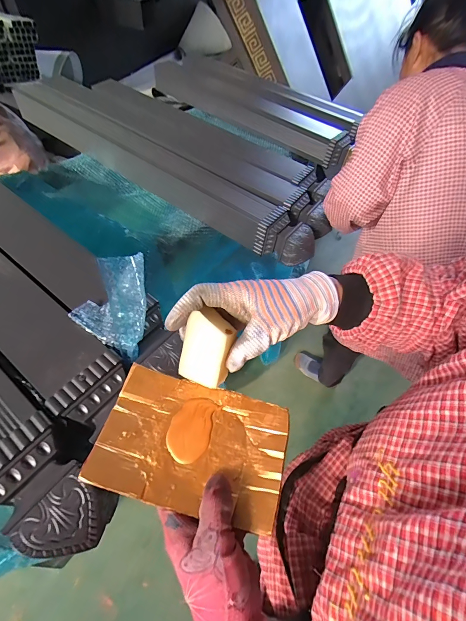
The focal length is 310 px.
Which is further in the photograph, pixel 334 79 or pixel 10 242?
pixel 334 79

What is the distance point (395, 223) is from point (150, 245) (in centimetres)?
59.0

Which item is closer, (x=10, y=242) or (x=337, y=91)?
(x=10, y=242)

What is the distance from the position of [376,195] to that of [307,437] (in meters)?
0.992

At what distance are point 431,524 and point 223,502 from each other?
14.4 centimetres

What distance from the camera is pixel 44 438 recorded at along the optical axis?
14.81 inches

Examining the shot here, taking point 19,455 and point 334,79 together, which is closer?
point 19,455

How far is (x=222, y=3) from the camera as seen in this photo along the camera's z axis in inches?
55.57

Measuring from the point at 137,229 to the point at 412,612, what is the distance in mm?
902

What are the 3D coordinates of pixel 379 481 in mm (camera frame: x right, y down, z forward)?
(112, 130, 234)

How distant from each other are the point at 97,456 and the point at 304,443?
3.808ft

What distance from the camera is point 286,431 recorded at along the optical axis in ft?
0.958

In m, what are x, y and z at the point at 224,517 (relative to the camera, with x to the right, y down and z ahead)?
(-0.007, 0.160, 0.237)

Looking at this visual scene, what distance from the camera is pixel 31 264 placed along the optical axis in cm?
68.4

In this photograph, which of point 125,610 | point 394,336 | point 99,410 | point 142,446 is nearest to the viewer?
point 142,446

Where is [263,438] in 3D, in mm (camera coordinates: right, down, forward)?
(29, 122, 294)

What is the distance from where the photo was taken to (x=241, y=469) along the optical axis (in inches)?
11.03

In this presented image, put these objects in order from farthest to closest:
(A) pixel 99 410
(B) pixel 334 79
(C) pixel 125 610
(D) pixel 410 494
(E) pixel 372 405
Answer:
(B) pixel 334 79
(E) pixel 372 405
(C) pixel 125 610
(A) pixel 99 410
(D) pixel 410 494

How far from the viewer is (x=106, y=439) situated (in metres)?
0.279

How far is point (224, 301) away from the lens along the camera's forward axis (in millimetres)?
278

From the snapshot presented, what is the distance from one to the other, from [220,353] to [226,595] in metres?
0.170

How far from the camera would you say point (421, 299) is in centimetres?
31.2

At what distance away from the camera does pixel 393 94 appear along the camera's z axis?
62.7cm
